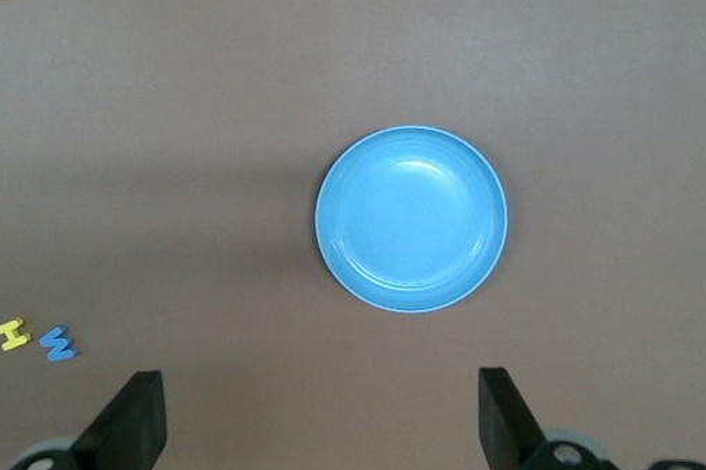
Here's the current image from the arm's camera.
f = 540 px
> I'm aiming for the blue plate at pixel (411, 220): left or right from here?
Right.
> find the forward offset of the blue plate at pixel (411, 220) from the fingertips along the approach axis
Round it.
40 cm.
